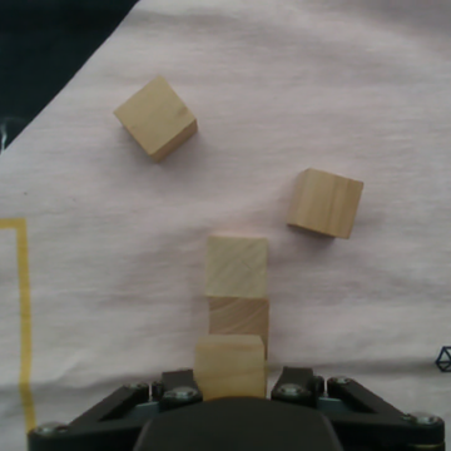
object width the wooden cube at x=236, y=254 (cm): 3
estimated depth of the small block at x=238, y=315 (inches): 11
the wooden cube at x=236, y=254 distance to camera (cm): 28
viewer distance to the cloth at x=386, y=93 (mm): 312
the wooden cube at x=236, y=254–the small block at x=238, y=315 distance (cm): 3
